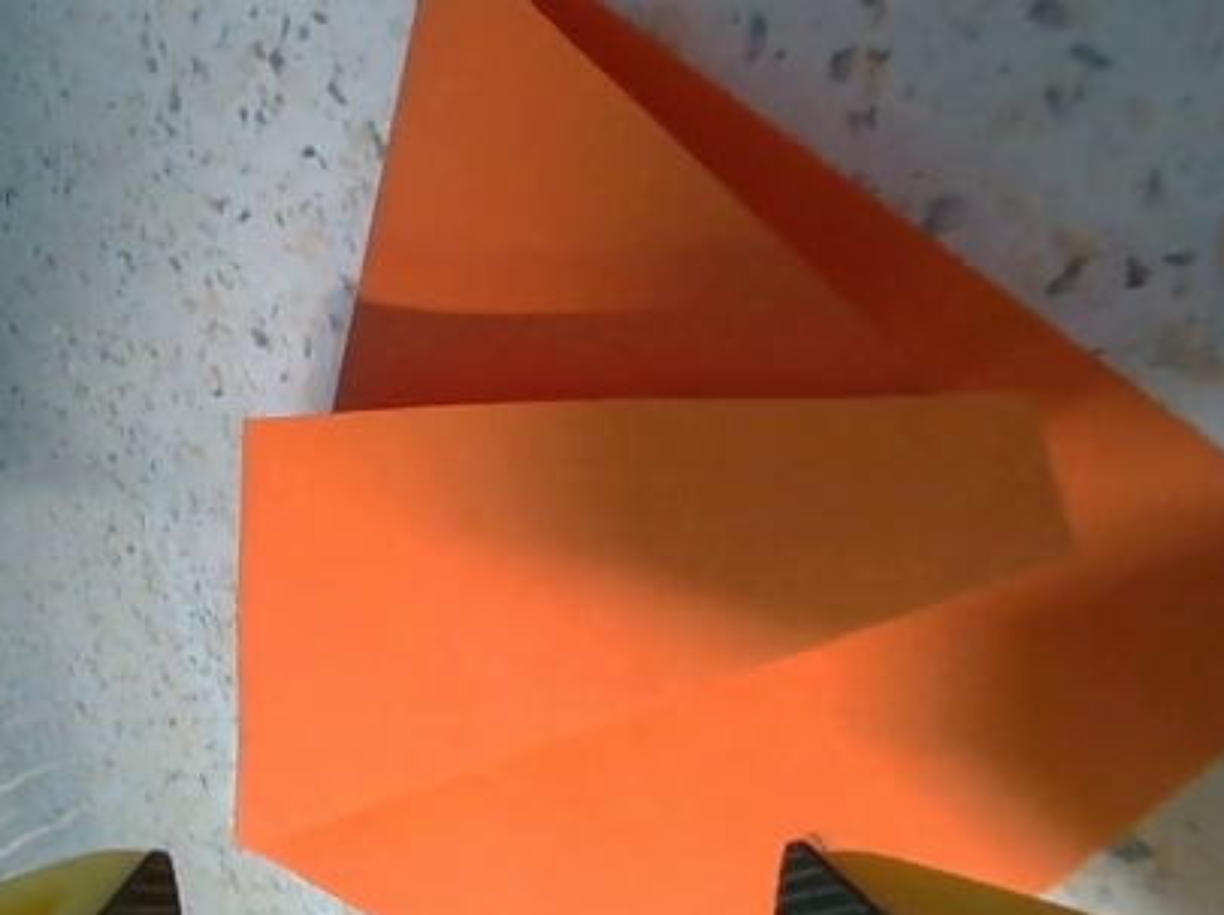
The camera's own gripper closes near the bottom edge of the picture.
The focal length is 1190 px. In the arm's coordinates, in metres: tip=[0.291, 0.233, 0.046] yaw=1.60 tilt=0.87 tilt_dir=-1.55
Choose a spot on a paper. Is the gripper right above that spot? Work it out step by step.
Paper: pixel (702, 641)
Spot straight below the gripper: (765, 721)
Offset right in the image ≈ -0.003 m
Offset up in the image ≈ 0.011 m
Image right, in the arm's axes = (cos(yaw), sin(yaw)) = (cos(1.60), sin(1.60)) = (-0.029, 1.000)
Image up, in the arm's axes = (-sin(yaw), cos(yaw)) = (-1.000, -0.029)
Move = offset right × image right + offset up × image up = -0.003 × (-0.029, 1.000) + 0.011 × (-1.000, -0.029) = (-0.011, -0.003) m
Target = tip + move = (0.291, 0.233) + (-0.011, -0.003) = (0.280, 0.230) m
Length of the move = √((-0.011)² + (-0.003)²) = 0.011 m
Lined up (within 0.02 m)? 0.011 < 0.02, so yes
